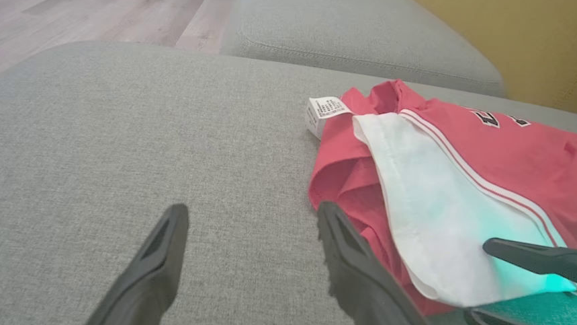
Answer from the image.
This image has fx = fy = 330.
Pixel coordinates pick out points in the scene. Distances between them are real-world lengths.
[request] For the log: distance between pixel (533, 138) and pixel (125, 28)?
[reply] Roughly 156.5 cm.
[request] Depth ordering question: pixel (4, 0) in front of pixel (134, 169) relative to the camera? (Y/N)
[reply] N.
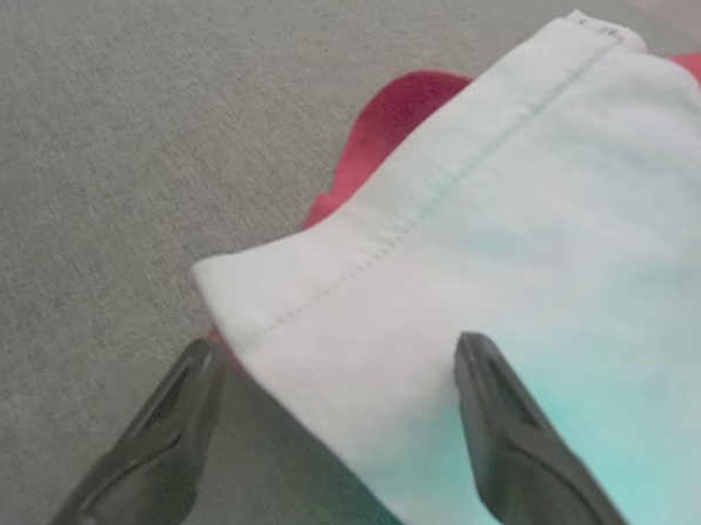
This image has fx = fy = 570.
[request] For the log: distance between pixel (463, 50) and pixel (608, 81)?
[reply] Roughly 10.9 cm.
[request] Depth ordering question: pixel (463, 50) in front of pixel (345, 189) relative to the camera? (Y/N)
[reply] N.
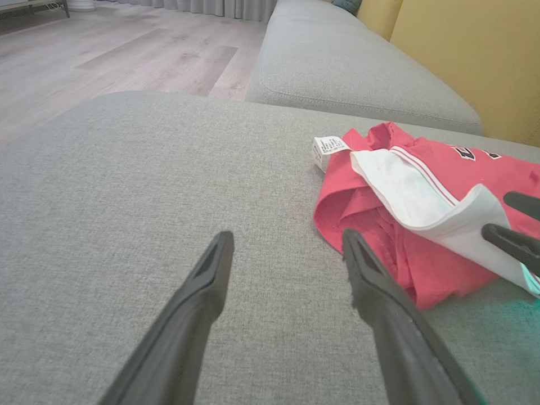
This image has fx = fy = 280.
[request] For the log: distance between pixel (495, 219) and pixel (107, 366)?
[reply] Roughly 23.1 cm.
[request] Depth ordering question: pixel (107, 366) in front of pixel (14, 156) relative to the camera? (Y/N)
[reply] Y.
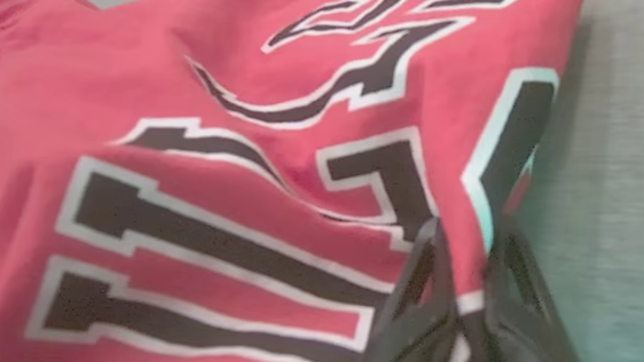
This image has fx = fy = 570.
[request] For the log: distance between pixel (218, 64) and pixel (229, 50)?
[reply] Roughly 0.6 cm.
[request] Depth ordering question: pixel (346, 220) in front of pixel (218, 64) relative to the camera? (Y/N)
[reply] Y.
